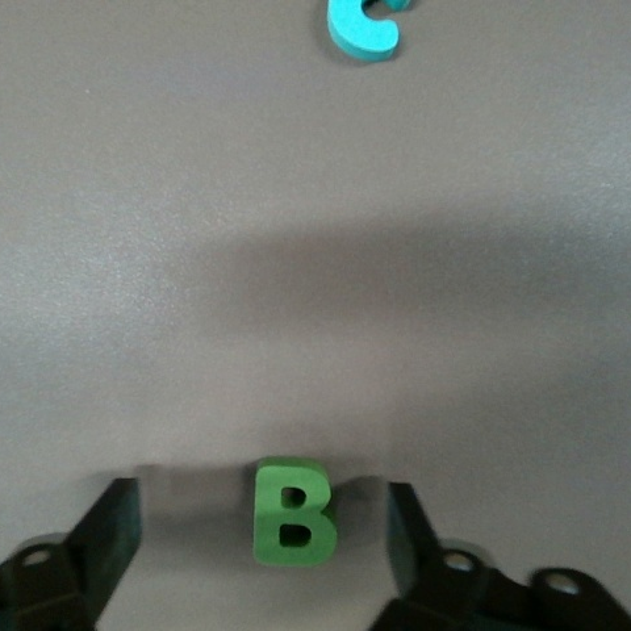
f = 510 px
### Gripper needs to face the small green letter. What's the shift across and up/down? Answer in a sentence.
Shift it 0.4 inches right and 0.1 inches down.

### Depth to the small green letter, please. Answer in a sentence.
It's roughly 6.1 inches from the lens.

